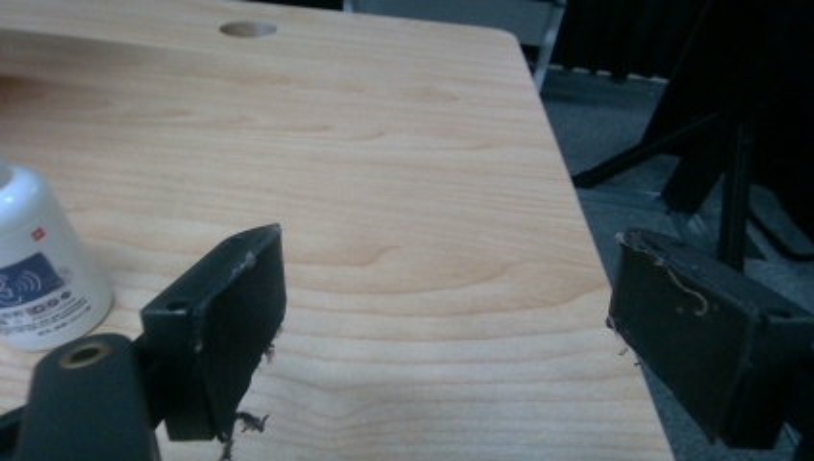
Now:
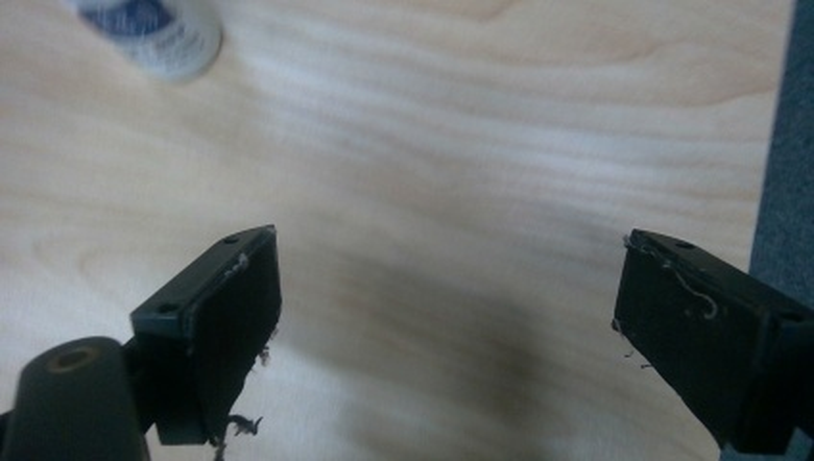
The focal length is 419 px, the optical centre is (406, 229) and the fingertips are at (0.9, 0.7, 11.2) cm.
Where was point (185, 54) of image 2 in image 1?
[65, 317]
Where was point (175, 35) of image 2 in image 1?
[58, 298]
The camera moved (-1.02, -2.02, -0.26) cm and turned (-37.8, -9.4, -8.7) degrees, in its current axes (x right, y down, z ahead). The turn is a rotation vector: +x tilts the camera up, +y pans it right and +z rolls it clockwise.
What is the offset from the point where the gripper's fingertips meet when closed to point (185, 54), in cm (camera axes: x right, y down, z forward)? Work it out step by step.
Match in image 1: (65, 317)
Lens distortion: small
Corrected for the turn = (65, 317) rotated by (37.8, 9.4, 8.7) degrees = (147, -19)
Shift in y = -19 - 54 = -73 px
Pixels from centre = -19 - 229 = -248 px
Depth = (focal length · move down - pixels from centre · move ahead) / shift = (419 · (-2.02) - (-248) · (-0.26)) / (-73) = (-846.38 - 64.48) / (-73) = -910.86 / (-73) = 12.5 cm
Right of the camera = (x - centre x) · depth / focal length = (185 - 406) · 12.5 / 419 = -6.6 cm
Down from the camera = (y - centre y) · depth / focal length = (54 - 229) · 12.5 / 419 = -5.2 cm
Offset = (right, down, depth) - fingertips = (-6.6, -5.2, 12.5) - (0.9, 0.7, 11.2) = (-7.5, -5.9, 1.3) cm
Is that point where the fingertips would close? no
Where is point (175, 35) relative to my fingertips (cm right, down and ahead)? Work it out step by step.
Match in image 1: (58, 298)
Lens distortion: small
Corrected for the turn = (58, 298) rotated by (37.8, 9.4, 8.7) degrees = (134, -43)
Shift in y = -43 - 35 = -78 px
Pixels from centre = -43 - 229 = -272 px
Depth = (focal length · move down - pixels from centre · move ahead) / shift = (419 · (-2.02) - (-272) · (-0.26)) / (-78) = (-846.38 - 70.72) / (-78) = -917.1 / (-78) = 11.8 cm
Right of the camera = (x - centre x) · depth / focal length = (175 - 406) · 11.8 / 419 = -6.5 cm
Down from the camera = (y - centre y) · depth / focal length = (35 - 229) · 11.8 / 419 = -5.5 cm
Offset = (right, down, depth) - fingertips = (-6.5, -5.5, 11.8) - (0.9, 0.7, 11.2) = (-7.4, -6.2, 0.6) cm
Is that point where the fingertips would close? no
